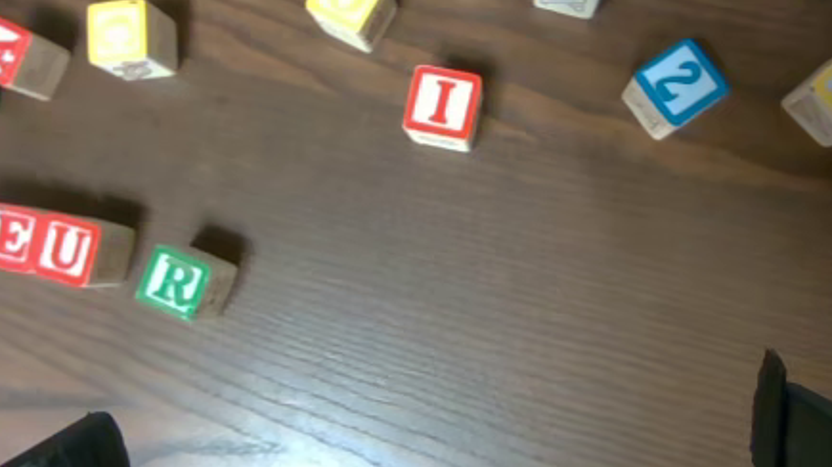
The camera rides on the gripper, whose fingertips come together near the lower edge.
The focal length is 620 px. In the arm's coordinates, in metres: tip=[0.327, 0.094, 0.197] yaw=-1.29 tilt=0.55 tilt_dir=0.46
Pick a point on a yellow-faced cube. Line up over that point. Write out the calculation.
Yellow-faced cube: at (134, 41)
Spot straight below the gripper: (478, 347)
Error right in the picture ≈ -0.162 m
Error up in the picture ≈ 0.146 m
Picture right, in the arm's axes = (cos(yaw), sin(yaw)) = (cos(-1.29), sin(-1.29)) = (0.277, -0.961)
Picture up, in the arm's axes = (-sin(yaw), cos(yaw)) = (0.961, 0.277)
Move = error right × picture right + error up × picture up = -0.162 × (0.277, -0.961) + 0.146 × (0.961, 0.277) = (0.095, 0.196) m
Goal = tip + move = (0.327, 0.094) + (0.095, 0.196) = (0.422, 0.290) m
Length of the move = √(0.095² + 0.196²) = 0.218 m
Lined up before the move (within 0.02 m)? 0.218 ≥ 0.02, so no
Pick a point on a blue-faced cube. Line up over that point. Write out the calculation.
Blue-faced cube: at (678, 85)
Spot straight below the gripper: (478, 347)
Error right in the picture ≈ 0.088 m
Error up in the picture ≈ 0.115 m
Picture right, in the arm's axes = (cos(yaw), sin(yaw)) = (cos(-1.29), sin(-1.29)) = (0.277, -0.961)
Picture up, in the arm's axes = (-sin(yaw), cos(yaw)) = (0.961, 0.277)
Move = error right × picture right + error up × picture up = 0.088 × (0.277, -0.961) + 0.115 × (0.961, 0.277) = (0.135, -0.053) m
Goal = tip + move = (0.327, 0.094) + (0.135, -0.053) = (0.462, 0.041) m
Length of the move = √(0.135² + (-0.053)²) = 0.145 m
Lined up before the move (within 0.02 m)? 0.145 ≥ 0.02, so no
